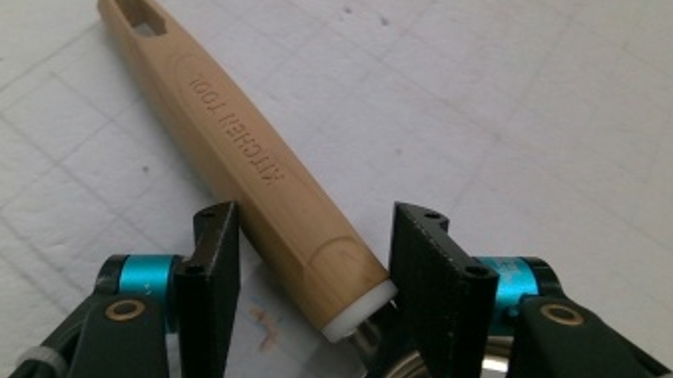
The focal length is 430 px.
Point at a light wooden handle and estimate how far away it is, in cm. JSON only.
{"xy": [301, 235], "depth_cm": 8.5}
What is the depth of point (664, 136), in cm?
15.4
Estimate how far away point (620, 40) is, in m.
0.174
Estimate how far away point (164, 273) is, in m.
0.073
